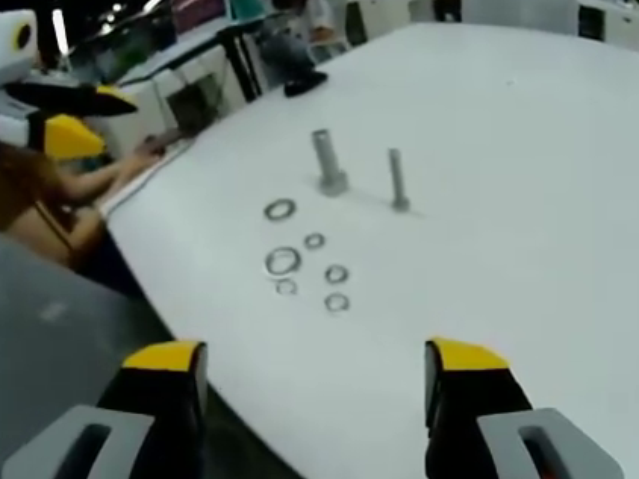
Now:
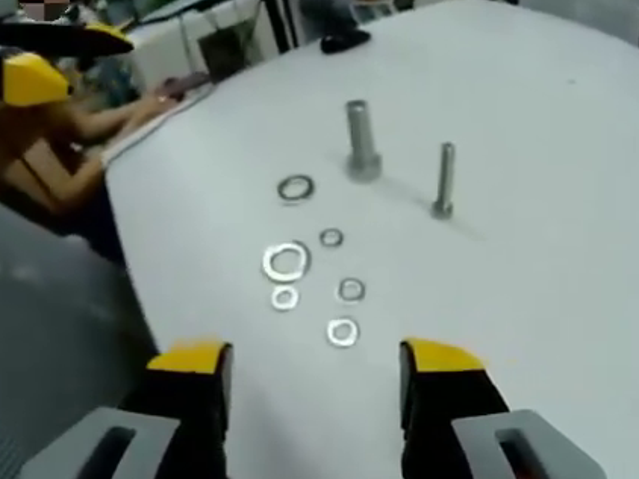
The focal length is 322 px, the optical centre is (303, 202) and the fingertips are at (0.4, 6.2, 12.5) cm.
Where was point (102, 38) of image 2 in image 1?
[109, 99]
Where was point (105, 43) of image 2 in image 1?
[110, 104]
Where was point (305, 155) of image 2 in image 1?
[283, 182]
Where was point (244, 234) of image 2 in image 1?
[242, 250]
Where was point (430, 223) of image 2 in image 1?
[392, 217]
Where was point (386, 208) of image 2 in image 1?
[356, 212]
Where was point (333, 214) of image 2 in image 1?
[313, 223]
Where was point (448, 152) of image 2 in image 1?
[396, 155]
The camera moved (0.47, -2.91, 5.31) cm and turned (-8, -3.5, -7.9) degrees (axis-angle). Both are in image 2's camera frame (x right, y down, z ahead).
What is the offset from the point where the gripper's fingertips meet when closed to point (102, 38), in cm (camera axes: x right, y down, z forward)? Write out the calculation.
Same point in image 1: (109, 99)
Lens distortion: too large to triangulate
Depth by eye ≈ 19.6 cm
Right of the camera ≈ -16.1 cm
Down from the camera ≈ -13.1 cm
Offset = (right, down, depth) - fingertips = (-16.1, -13.1, 19.6) - (0.4, 6.2, 12.5) = (-16.5, -19.3, 7.1) cm
Would closing now pinch that exact spot? no
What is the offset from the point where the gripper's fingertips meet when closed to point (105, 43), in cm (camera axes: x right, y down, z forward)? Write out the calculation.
Same point in image 1: (110, 104)
Lens distortion: too large to triangulate
Depth by eye ≈ 19.9 cm
Right of the camera ≈ -15.9 cm
Down from the camera ≈ -12.8 cm
Offset = (right, down, depth) - fingertips = (-15.9, -12.8, 19.9) - (0.4, 6.2, 12.5) = (-16.3, -19.0, 7.4) cm
Would closing now pinch that exact spot? no
